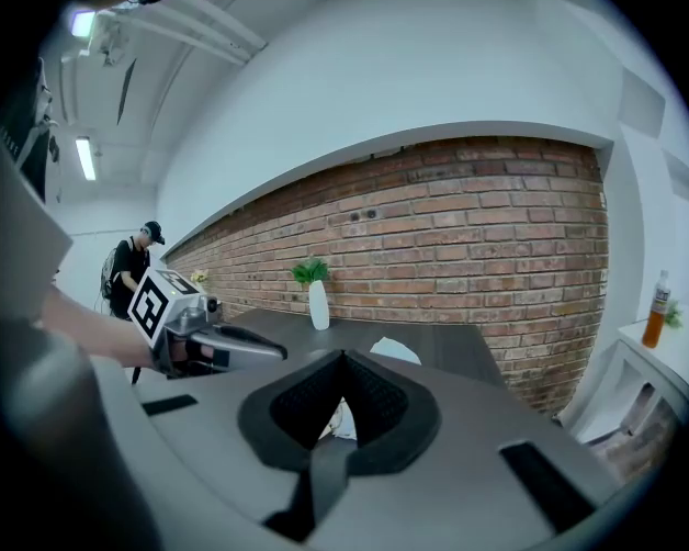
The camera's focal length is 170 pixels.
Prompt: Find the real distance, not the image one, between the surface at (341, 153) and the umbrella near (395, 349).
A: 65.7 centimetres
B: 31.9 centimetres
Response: A

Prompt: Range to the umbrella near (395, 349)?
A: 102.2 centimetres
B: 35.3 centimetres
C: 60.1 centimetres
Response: B

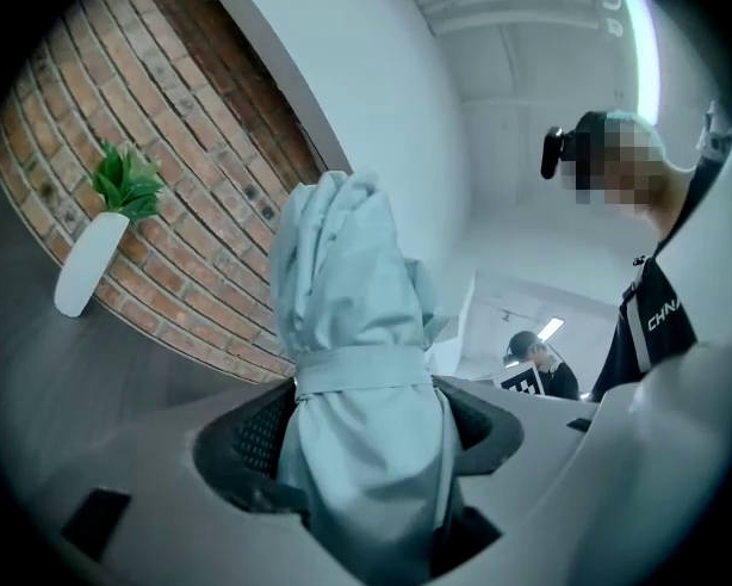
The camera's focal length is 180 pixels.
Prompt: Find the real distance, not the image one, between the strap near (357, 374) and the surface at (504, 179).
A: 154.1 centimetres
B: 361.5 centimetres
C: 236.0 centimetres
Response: C

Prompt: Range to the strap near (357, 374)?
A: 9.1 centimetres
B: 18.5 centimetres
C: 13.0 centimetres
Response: A

